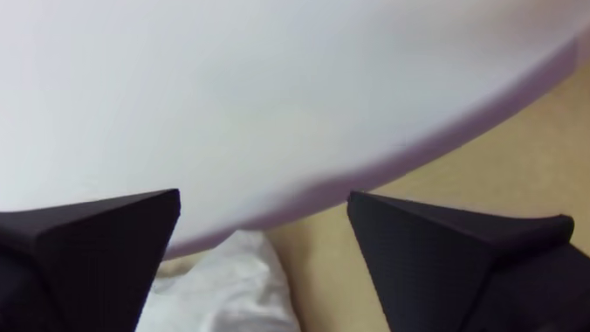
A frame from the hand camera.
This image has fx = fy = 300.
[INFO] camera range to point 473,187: 0.20 meters
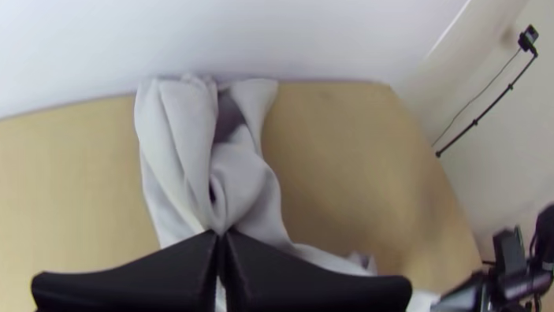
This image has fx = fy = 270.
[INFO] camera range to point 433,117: 1.45 meters
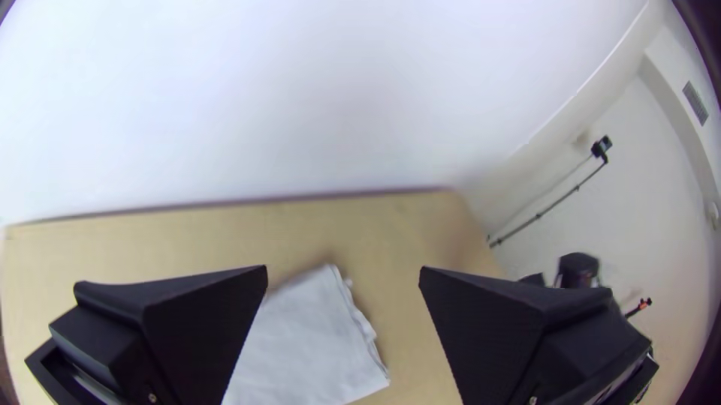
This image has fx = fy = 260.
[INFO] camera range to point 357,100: 0.34 meters
